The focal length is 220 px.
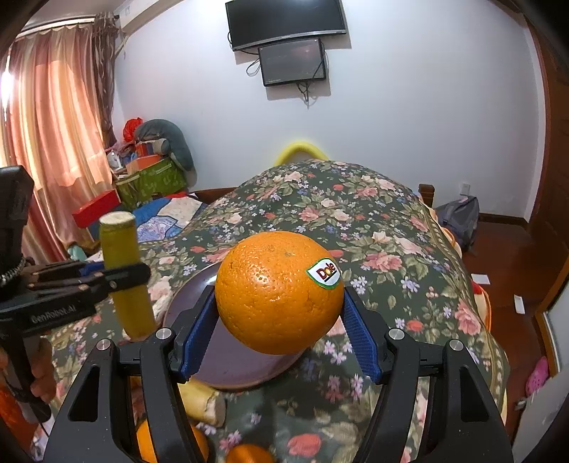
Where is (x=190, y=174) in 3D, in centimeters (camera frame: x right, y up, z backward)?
(-74.7, 52.5, -172.7)

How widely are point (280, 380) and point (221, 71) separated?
66.26 inches

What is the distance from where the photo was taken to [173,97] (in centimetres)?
135.8

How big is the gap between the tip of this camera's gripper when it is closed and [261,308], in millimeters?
47

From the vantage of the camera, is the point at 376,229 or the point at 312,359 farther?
the point at 376,229

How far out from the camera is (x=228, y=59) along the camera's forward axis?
1.126m

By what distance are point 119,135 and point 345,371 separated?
2408 mm

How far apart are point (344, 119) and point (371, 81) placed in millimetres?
318

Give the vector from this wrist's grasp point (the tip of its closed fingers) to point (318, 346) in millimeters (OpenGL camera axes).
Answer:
(41, -78, -77)

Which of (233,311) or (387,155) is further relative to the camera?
(387,155)

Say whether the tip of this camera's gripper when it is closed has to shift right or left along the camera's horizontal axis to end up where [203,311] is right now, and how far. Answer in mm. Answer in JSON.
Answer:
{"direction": "left", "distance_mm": 34}

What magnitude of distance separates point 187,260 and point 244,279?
303 mm

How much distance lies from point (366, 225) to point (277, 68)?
119.7cm

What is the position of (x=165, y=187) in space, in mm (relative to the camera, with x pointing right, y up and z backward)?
(-859, 370, -1502)

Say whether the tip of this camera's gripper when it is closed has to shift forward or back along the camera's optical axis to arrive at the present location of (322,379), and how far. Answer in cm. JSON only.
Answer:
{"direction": "forward", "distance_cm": 4.4}

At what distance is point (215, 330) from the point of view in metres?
0.240

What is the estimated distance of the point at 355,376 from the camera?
0.171 m

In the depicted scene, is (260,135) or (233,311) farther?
(260,135)

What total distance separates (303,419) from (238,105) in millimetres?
1613

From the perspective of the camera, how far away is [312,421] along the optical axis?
0.463ft

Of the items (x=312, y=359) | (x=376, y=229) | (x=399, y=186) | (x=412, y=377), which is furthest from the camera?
(x=399, y=186)

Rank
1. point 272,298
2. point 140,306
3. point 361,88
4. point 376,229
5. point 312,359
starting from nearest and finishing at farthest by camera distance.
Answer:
point 272,298
point 140,306
point 312,359
point 376,229
point 361,88

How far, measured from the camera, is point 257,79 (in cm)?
118.3

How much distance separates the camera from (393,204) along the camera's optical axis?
0.481 meters

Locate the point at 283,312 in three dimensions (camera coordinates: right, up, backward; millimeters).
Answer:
(2, -30, -83)

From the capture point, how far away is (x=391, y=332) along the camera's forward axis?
6.9cm

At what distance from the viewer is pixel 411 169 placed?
49.16 inches
